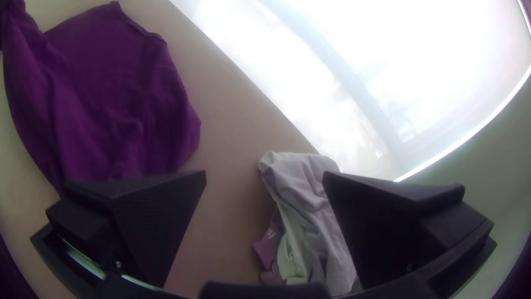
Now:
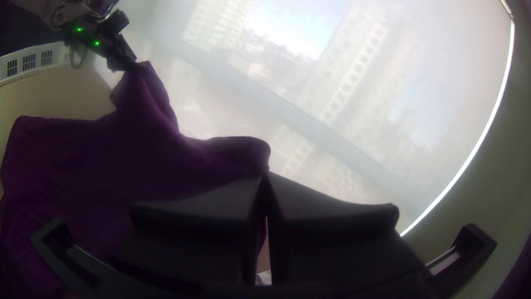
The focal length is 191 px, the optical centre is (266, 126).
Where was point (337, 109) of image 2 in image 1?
[359, 47]
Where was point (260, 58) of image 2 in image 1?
out of view
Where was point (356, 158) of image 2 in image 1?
[365, 94]
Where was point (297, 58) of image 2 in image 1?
out of view
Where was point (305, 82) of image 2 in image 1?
[338, 18]
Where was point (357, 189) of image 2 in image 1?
[359, 123]
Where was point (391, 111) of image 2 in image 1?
[404, 65]
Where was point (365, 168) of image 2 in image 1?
[371, 106]
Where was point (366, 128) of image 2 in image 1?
[380, 72]
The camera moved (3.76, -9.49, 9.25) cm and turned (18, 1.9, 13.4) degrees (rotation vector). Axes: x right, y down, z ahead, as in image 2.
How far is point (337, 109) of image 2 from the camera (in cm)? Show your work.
Same point in image 1: (359, 47)
Lens distortion: too large to triangulate
Depth: about 52.6 cm
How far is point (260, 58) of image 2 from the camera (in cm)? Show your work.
Same point in image 1: out of view, so can't triangulate
Depth: about 54.8 cm
